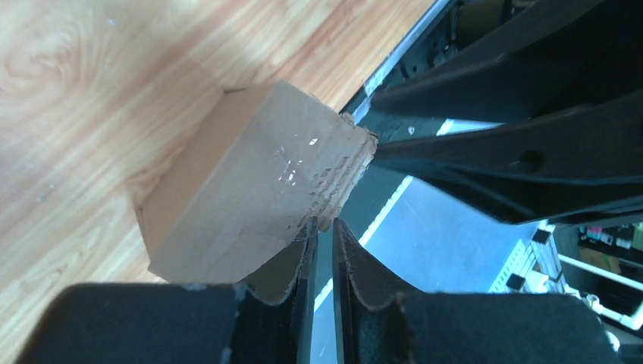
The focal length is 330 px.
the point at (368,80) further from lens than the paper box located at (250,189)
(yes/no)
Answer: yes
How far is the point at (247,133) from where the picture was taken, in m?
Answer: 0.15 m
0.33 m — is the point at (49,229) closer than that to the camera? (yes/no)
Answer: yes
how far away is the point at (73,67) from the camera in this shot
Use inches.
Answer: 8 in
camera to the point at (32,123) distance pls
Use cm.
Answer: 19 cm
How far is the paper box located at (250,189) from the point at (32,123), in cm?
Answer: 15 cm
